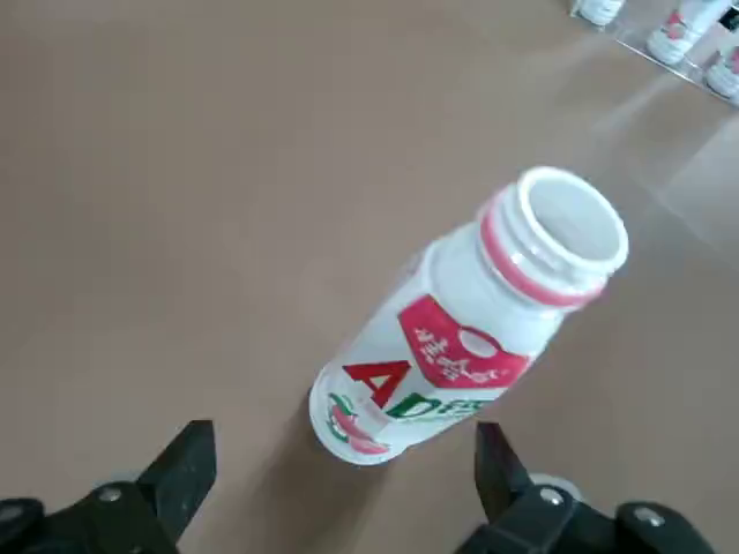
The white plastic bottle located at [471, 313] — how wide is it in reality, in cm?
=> 5.5
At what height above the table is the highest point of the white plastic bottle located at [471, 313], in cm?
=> 18.9
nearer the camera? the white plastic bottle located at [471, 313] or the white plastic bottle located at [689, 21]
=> white plastic bottle located at [471, 313]
